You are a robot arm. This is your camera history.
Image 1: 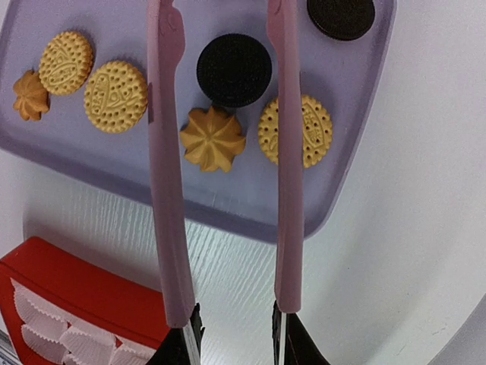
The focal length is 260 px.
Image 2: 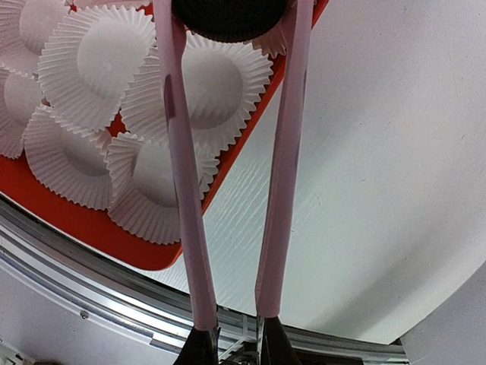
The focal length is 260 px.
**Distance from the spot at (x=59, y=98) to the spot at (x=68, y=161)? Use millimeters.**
37

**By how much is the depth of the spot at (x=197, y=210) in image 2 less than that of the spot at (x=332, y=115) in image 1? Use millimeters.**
94

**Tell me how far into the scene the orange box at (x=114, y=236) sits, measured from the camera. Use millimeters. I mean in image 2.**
128

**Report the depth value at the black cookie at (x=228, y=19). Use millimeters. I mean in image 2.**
70

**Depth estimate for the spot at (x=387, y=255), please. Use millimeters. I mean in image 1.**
194

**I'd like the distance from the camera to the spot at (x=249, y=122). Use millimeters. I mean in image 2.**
118

